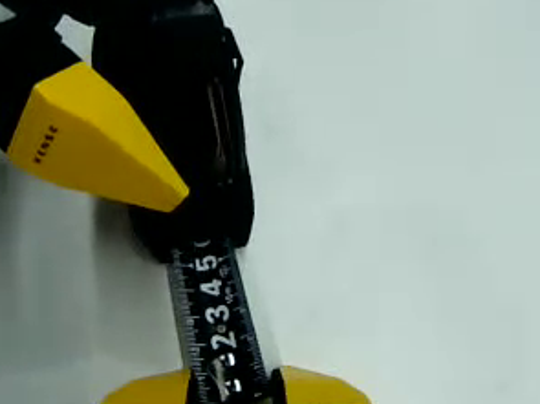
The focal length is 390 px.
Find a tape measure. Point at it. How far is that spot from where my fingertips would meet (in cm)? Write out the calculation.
Where the fingertips would meet: at (250, 365), depth: about 12.5 cm
Tape measure: at (215, 320), depth: about 12.6 cm
Ahead = object depth - fingertip depth = 12.6 - 12.5 = 0.1 cm
Right of the fingertips: about -1.2 cm
Down from the fingertips: about -1.7 cm
Straight-line distance = sqrt(ahead^2 + right^2 + down^2) = sqrt(0.1^2 + (-1.2)^2 + (-1.7)^2) = 2.1 cm
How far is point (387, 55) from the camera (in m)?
0.224
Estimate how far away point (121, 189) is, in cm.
10.0
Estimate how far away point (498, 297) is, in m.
0.133
